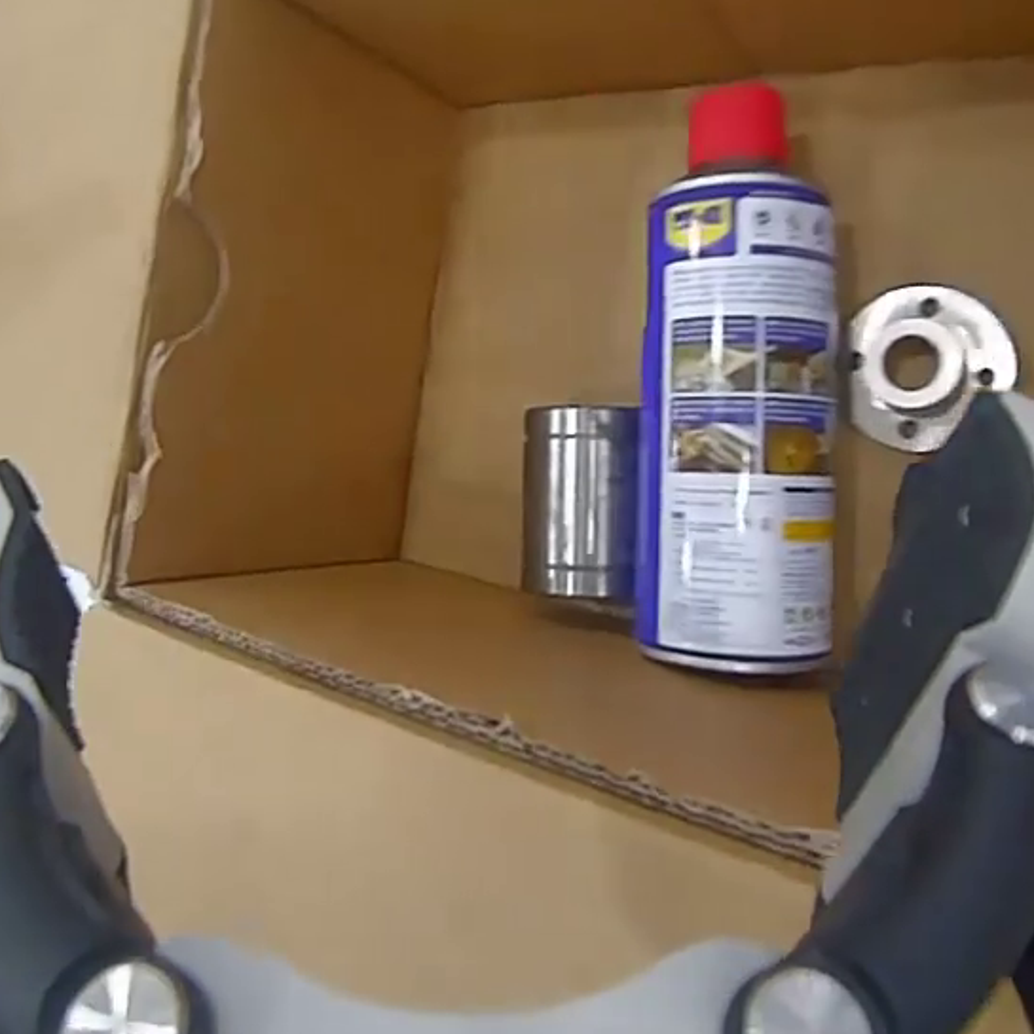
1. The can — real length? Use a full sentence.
The longest visible dimension of the can is 196 mm.
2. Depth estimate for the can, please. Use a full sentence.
Measured from the camera, the can is 284 mm away.
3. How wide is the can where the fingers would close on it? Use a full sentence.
The can is approximately 63 mm in width.
